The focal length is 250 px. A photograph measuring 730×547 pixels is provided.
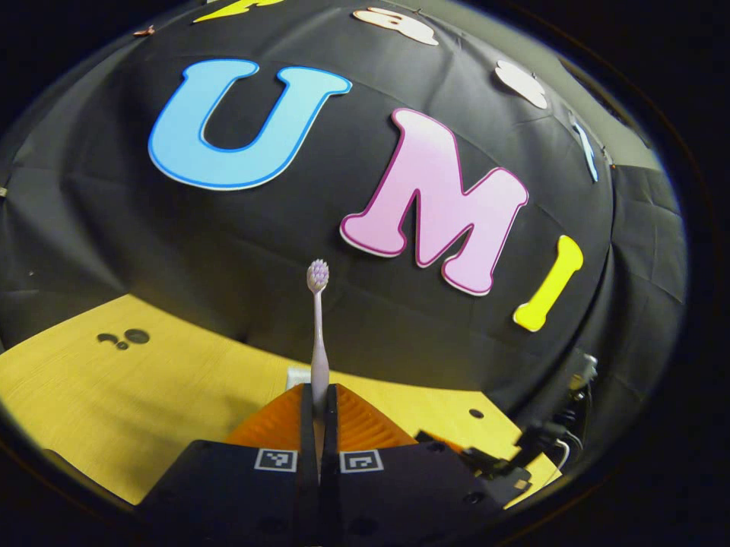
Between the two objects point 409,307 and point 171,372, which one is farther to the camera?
point 409,307

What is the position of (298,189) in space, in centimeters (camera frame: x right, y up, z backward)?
(-9.7, 14.7, -34.2)

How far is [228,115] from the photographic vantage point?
0.867 feet

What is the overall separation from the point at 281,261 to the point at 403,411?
0.430 meters

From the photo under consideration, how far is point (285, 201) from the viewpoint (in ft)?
1.131

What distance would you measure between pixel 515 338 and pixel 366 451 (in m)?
0.667

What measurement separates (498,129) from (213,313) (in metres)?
0.739

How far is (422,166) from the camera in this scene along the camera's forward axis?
1.206ft

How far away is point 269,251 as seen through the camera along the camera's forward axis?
369mm

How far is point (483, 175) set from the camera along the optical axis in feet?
1.297

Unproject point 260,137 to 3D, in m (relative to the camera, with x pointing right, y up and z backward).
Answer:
(-0.149, 0.241, -0.295)

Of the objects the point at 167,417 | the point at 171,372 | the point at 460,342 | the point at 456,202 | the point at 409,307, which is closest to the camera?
the point at 167,417

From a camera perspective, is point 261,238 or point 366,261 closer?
point 261,238

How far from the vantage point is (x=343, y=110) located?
311 mm

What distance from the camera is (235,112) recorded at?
0.873 ft

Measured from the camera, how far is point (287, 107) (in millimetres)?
287

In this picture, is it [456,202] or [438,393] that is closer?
[456,202]

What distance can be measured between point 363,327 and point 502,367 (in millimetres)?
497

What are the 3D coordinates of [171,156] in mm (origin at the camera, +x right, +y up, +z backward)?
(-304, 227, -260)

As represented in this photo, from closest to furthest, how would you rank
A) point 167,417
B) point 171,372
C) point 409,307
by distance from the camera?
point 167,417
point 171,372
point 409,307

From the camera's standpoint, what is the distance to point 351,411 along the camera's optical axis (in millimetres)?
103

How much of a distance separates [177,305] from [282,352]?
252 mm

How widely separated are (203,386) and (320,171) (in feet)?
1.429
